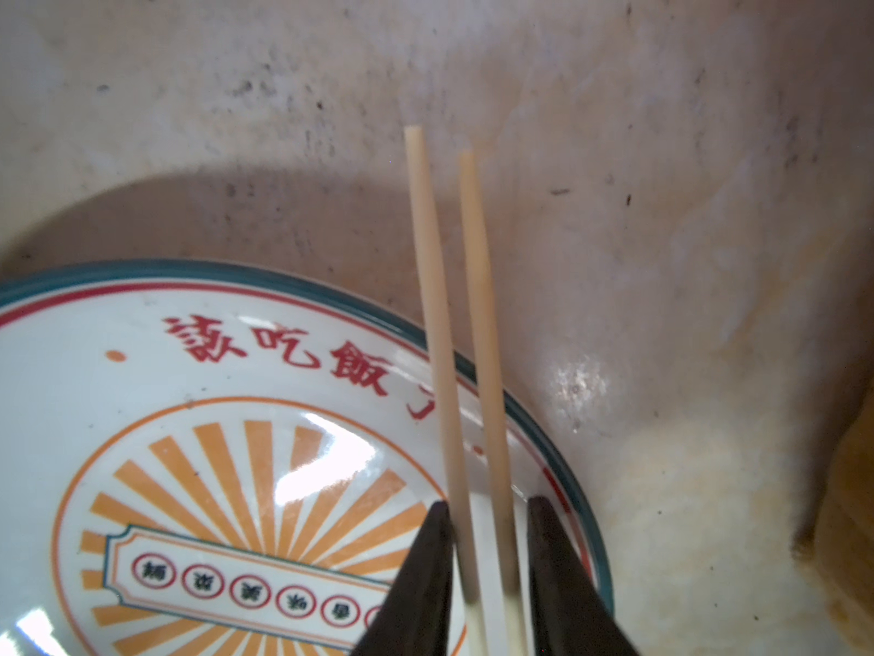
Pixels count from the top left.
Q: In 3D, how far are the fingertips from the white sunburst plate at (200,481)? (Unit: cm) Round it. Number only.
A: 9
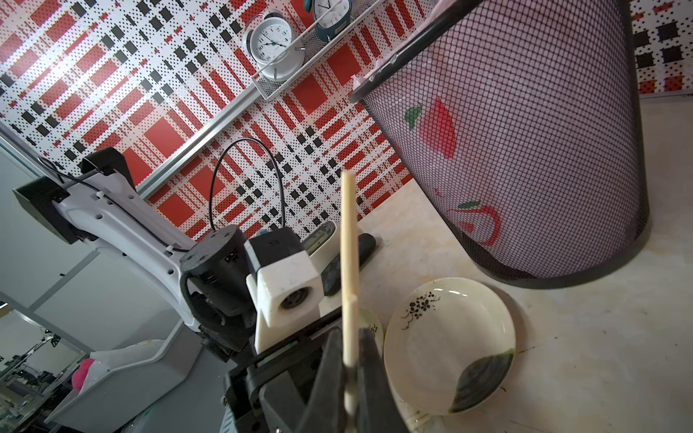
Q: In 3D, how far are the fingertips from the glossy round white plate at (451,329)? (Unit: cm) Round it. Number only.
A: 25
